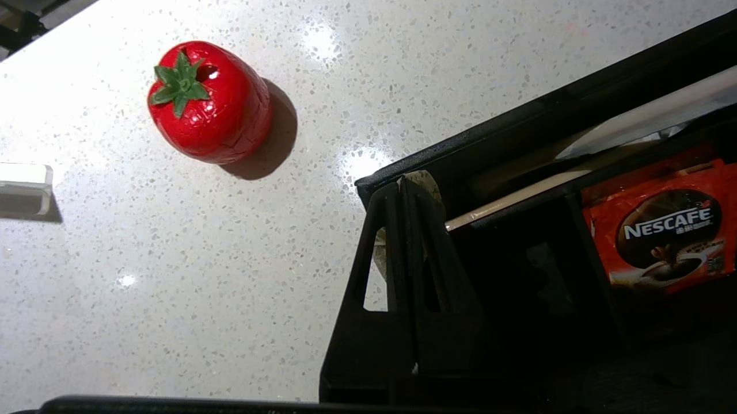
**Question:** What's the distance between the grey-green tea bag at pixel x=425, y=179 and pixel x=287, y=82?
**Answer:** 18.2 cm

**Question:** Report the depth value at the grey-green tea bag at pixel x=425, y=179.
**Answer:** 14.1 cm

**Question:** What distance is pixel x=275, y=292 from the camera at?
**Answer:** 27.1 cm

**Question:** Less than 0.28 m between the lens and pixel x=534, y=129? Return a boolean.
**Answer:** true

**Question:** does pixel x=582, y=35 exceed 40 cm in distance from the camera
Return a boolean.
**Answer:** false

